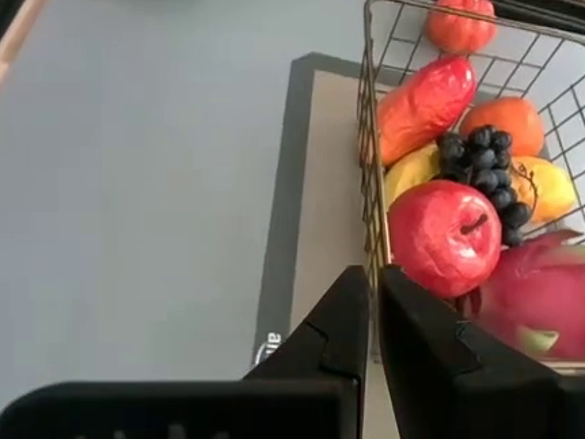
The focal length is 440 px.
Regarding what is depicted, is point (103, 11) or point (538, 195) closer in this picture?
point (538, 195)

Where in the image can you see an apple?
(445, 238)

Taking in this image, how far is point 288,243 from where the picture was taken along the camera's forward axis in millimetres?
364

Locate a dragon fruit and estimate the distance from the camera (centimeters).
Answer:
(558, 292), 26.9 centimeters

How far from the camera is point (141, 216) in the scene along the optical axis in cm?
35.6

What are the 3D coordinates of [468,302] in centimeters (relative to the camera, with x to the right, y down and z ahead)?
(13.7, 6.4, 33.1)

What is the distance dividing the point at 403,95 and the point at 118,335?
0.282 m

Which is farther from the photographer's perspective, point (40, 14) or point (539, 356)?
point (40, 14)

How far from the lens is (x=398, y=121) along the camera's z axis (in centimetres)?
36.6

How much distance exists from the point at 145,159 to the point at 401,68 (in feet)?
0.954

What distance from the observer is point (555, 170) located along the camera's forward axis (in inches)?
13.84

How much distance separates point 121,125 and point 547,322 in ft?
1.193

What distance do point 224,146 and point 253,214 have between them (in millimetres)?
72

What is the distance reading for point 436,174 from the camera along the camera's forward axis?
36.8 cm

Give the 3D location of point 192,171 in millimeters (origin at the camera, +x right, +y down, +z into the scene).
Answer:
(-83, -40, 381)

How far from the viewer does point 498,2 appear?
0.566 meters

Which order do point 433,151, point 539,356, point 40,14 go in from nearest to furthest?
point 539,356, point 433,151, point 40,14

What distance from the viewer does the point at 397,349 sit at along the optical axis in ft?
0.272

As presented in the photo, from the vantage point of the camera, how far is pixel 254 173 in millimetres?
390
